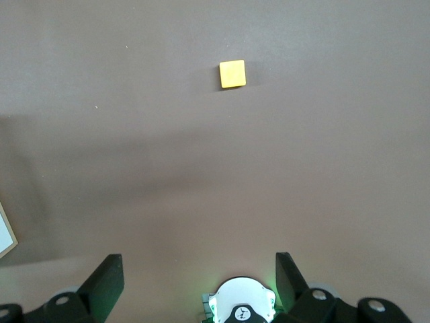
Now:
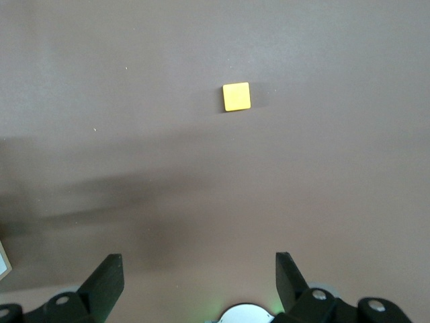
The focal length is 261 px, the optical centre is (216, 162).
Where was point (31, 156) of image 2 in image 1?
[35, 133]
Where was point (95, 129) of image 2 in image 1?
[96, 106]
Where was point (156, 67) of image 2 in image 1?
[155, 46]
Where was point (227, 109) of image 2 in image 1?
[223, 86]
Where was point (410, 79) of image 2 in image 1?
[399, 58]
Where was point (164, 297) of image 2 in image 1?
[164, 271]
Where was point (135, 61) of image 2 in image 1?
[135, 40]
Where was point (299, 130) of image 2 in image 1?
[292, 108]
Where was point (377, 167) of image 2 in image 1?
[367, 145]
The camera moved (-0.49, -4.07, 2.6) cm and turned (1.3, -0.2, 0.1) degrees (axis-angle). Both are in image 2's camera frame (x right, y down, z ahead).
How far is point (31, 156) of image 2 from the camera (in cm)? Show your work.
Match in image 1: (35, 133)
Lens distortion: small
With the camera's turn undone = (35, 133) rotated by (-1.3, 0.2, -0.1) degrees = (37, 139)
Disparity in y = 139 - 156 = -17 px
Pixels from centre = 139 - 162 = -23 px
Depth = (focal length * move down - pixels from centre * move ahead) / disparity = (261 * (-4.07) - (-23) * 2.6) / (-17) = (-1062.27 - (-59.8)) / (-17) = -1002.47 / (-17) = 59.0 cm
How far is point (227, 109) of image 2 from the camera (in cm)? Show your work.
Match in image 1: (223, 86)
Lens distortion: small
With the camera's turn undone = (223, 86) rotated by (-1.3, 0.2, -0.1) degrees = (224, 92)
Disparity in y = 92 - 109 = -17 px
Pixels from centre = 92 - 162 = -70 px
Depth = (focal length * move down - pixels from centre * move ahead) / disparity = (261 * (-4.07) - (-70) * 2.6) / (-17) = (-1062.27 - (-182)) / (-17) = -880.27 / (-17) = 51.8 cm
